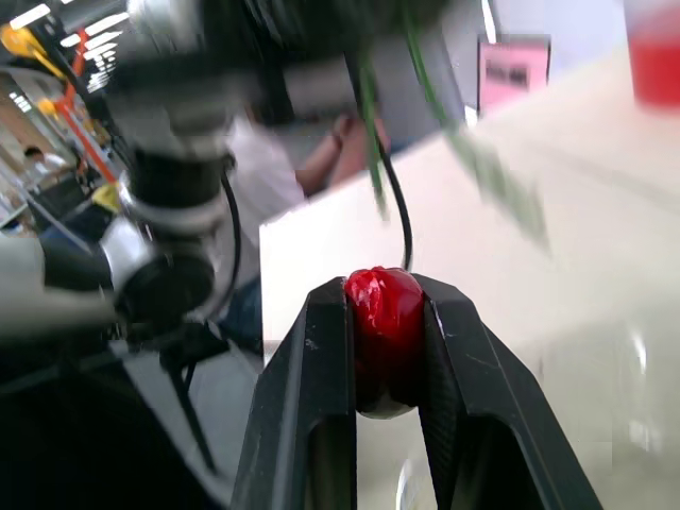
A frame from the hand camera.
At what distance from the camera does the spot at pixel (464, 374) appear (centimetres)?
Approximately 6.1 cm

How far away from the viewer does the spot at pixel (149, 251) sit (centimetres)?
Approximately 27.0 cm

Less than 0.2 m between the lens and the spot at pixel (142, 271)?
No

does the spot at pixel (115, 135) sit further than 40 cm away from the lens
No

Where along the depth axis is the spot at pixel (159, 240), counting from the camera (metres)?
Approximately 0.270 m

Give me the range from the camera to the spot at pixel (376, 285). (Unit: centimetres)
Approximately 7.9 cm

